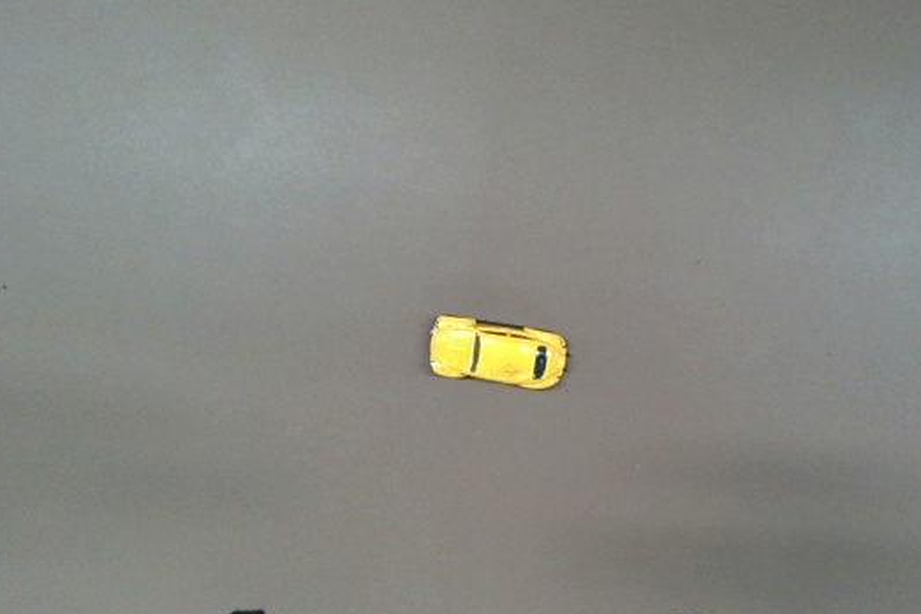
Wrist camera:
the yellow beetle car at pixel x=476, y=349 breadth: 4 cm
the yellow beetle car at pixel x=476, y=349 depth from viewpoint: 52 cm
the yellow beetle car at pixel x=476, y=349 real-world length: 11 cm
